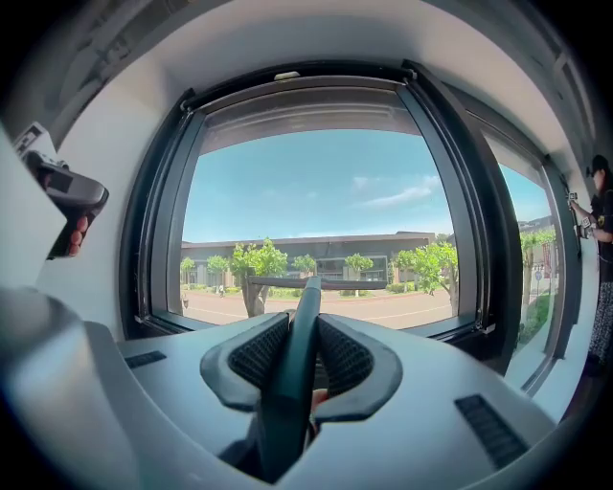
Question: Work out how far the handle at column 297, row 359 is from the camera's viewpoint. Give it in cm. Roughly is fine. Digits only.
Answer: 8

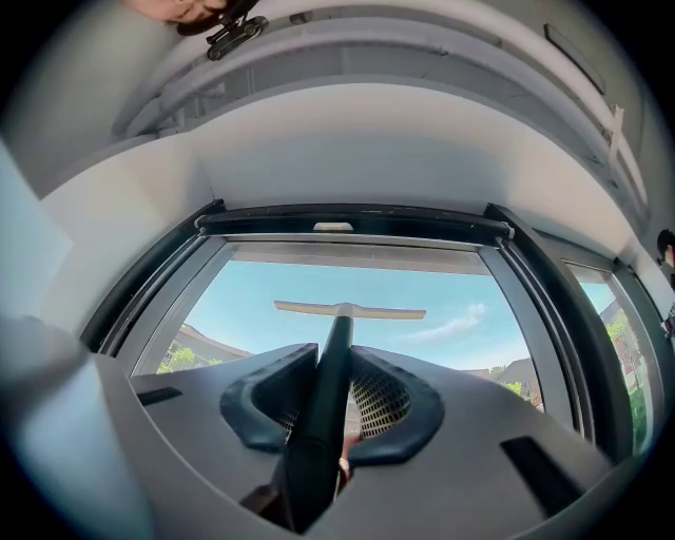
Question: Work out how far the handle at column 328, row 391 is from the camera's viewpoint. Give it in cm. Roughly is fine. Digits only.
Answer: 8

